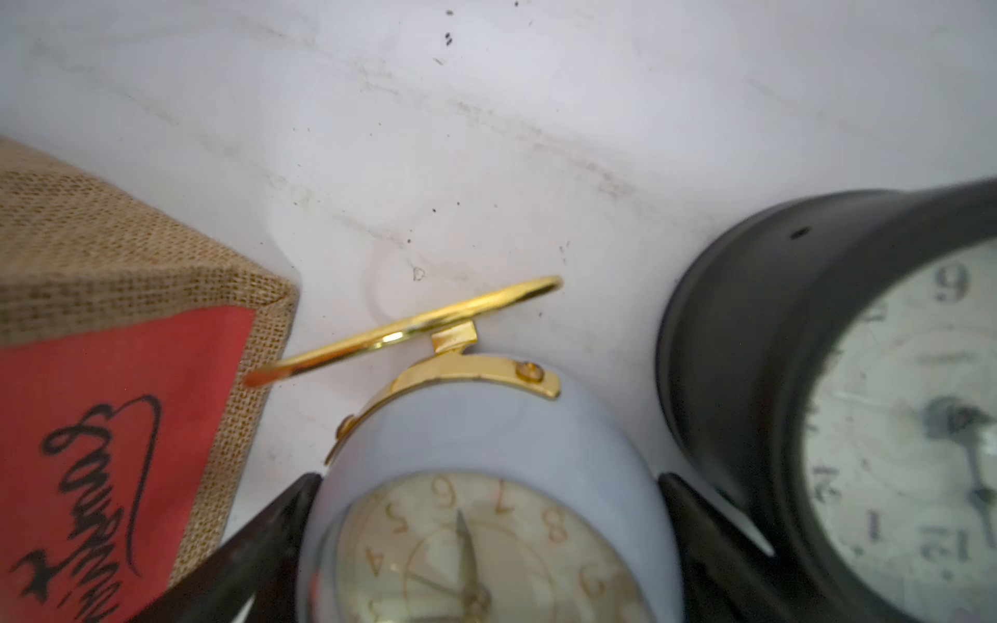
In the wrist camera image, what side-to-side and up-down translation aligns the tool tip with the black alarm clock @ (829, 336), in inches?
Answer: right by 2.2 / up by 2.2
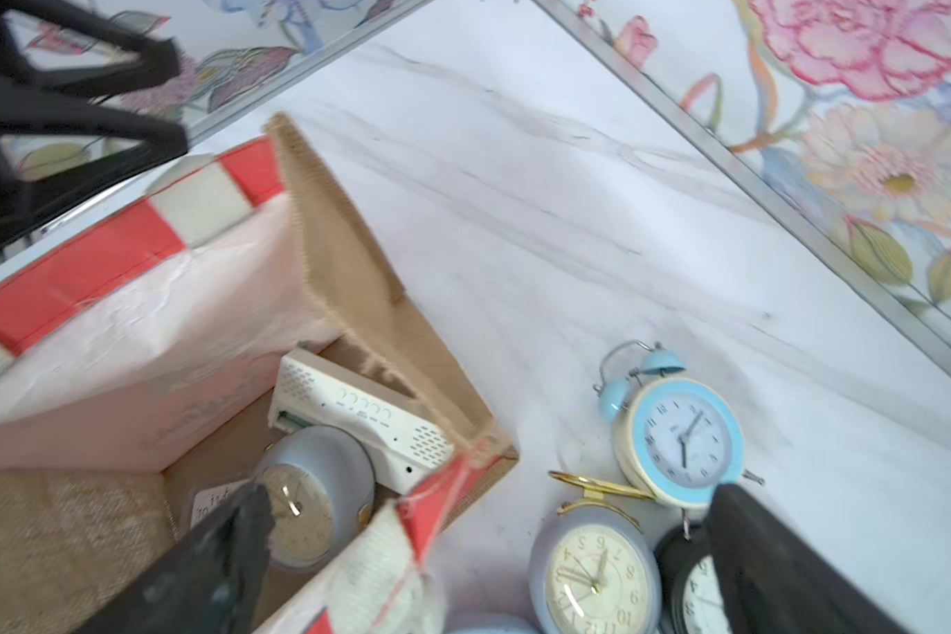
In the wrist camera image, what side-to-side and up-down translation aligns the tool tip with the black clock @ (693, 620), in inches?
Answer: right by 5.2 / down by 9.6
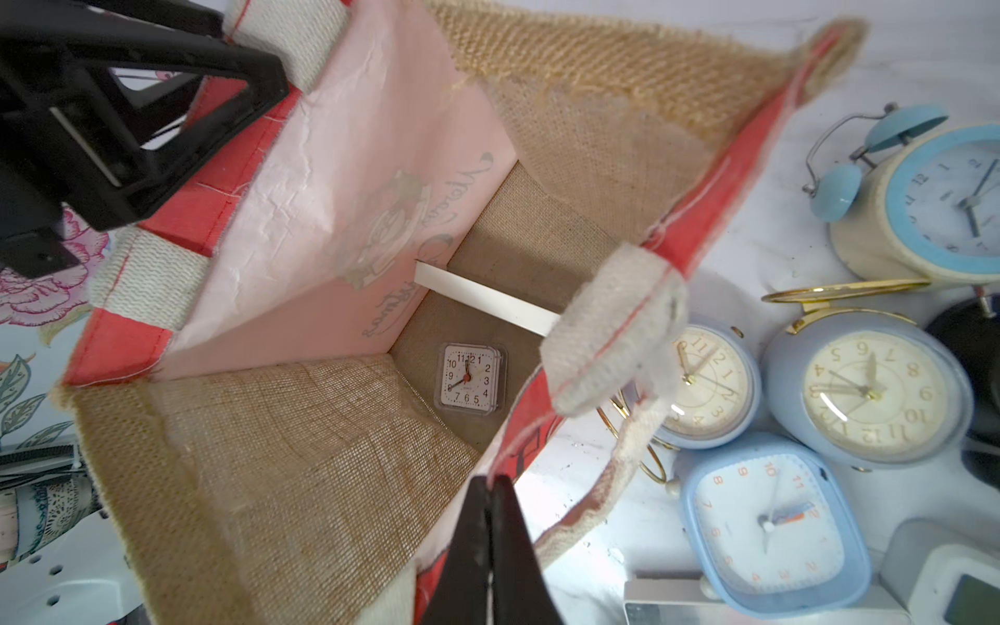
In the wrist camera image, what side-to-side and up-down translation aligns the tool tip with the canvas bag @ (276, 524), in inches?
Answer: left by 4.2 / down by 3.2
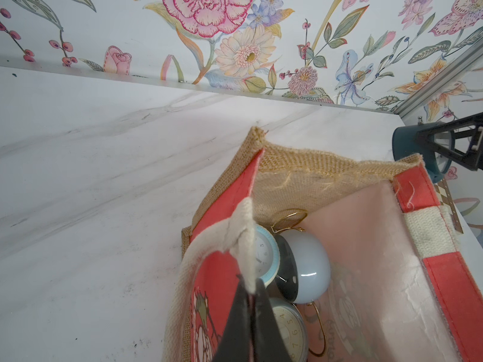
In the wrist camera image, what side-to-side and up-down translation aligns the tool tip with the canvas bag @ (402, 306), in inches?
Answer: right by 5.2 / down by 3.4
